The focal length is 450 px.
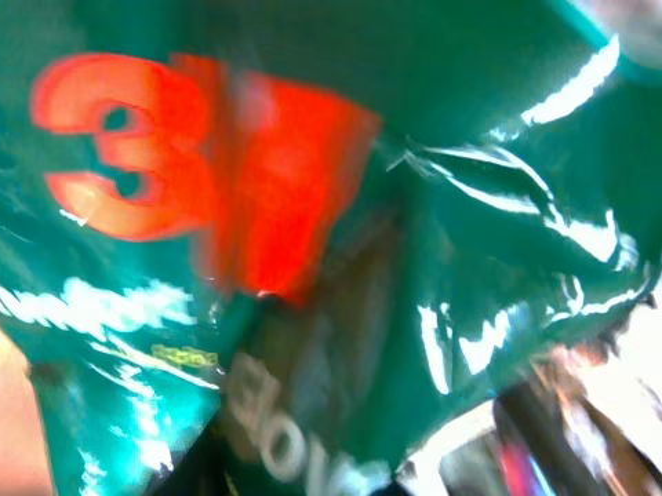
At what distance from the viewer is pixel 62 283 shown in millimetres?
157

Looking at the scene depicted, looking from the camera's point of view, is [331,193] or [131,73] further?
[331,193]

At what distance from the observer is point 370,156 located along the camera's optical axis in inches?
6.51

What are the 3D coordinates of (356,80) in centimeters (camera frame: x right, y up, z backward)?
(0.8, 5.5, -14.8)

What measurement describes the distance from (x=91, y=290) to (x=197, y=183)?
5.9cm

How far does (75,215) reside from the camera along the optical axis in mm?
150

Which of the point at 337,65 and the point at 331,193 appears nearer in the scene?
the point at 337,65

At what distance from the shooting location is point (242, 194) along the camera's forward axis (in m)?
0.16

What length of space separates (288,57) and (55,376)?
0.506 ft

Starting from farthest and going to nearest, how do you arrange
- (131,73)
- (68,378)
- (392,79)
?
(68,378) → (392,79) → (131,73)

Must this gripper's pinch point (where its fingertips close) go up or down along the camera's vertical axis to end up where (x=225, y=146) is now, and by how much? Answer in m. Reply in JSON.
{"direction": "up", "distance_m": 0.069}

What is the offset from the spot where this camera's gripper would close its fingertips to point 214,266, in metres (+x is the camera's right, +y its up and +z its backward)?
(-0.034, 0.027, -0.073)

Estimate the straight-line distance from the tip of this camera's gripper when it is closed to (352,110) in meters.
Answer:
0.10

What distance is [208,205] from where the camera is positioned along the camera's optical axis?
15.9cm

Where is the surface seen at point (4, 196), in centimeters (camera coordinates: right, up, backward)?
(-11.0, 1.8, -14.0)

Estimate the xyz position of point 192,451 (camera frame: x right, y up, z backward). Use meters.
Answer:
(-0.021, -0.030, -0.064)

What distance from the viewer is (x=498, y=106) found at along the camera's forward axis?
0.17 meters

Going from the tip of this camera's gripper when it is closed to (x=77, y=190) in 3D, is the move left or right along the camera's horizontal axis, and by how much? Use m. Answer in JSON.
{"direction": "left", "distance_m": 0.077}

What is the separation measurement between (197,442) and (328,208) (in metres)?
0.11

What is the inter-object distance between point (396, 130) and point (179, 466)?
0.13 meters

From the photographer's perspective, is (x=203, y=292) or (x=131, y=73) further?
(x=203, y=292)

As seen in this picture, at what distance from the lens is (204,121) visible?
5.70 inches

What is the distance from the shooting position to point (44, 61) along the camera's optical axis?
4.76 inches

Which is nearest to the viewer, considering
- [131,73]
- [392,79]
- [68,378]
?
[131,73]

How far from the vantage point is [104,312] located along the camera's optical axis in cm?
16.5

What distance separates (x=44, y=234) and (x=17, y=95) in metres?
0.05

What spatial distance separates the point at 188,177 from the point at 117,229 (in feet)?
0.11
